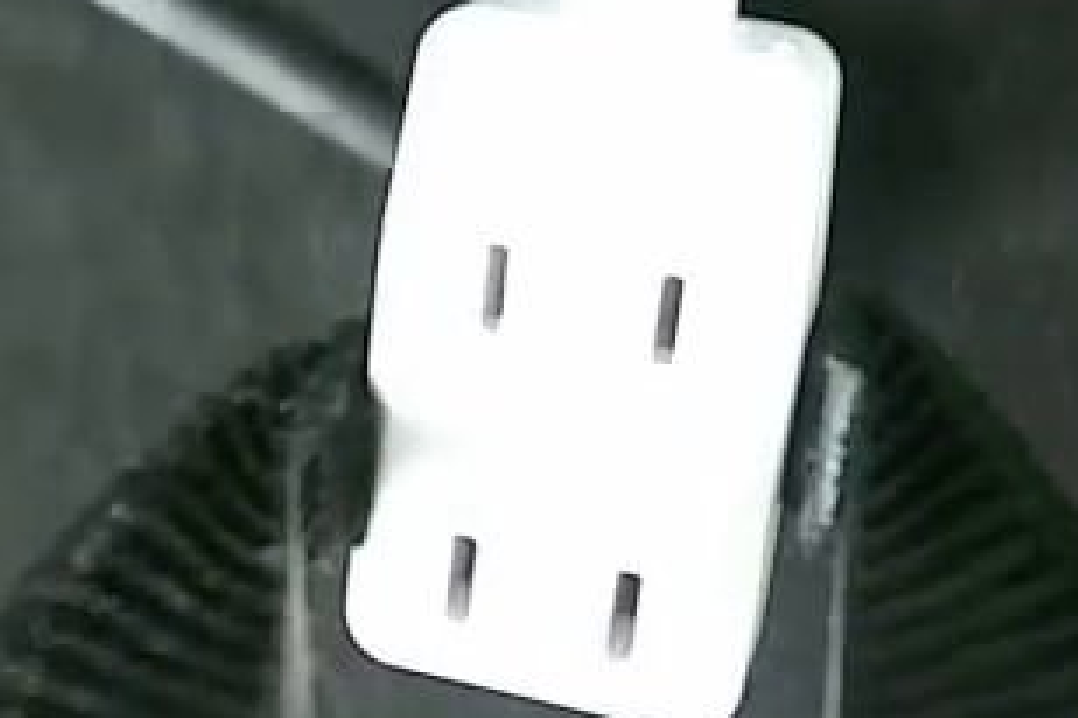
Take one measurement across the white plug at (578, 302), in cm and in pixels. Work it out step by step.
Physical size ~ 3.1 cm
Edge pixels: (380, 269), (807, 341)
Size in the image = sqrt((807 - 380)**2 + (341 - 269)**2) = 433 px
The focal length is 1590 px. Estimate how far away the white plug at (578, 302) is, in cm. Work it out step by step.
Depth = focal length * physical size / size in the image = 1590 * 3.1 / 433 = 11.4 cm
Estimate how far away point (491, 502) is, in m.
0.118
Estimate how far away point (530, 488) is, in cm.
11.8
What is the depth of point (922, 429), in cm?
11.2
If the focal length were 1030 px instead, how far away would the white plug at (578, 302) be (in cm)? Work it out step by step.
Depth = focal length * physical size / size in the image = 1030 * 3.1 / 433 = 7.4 cm
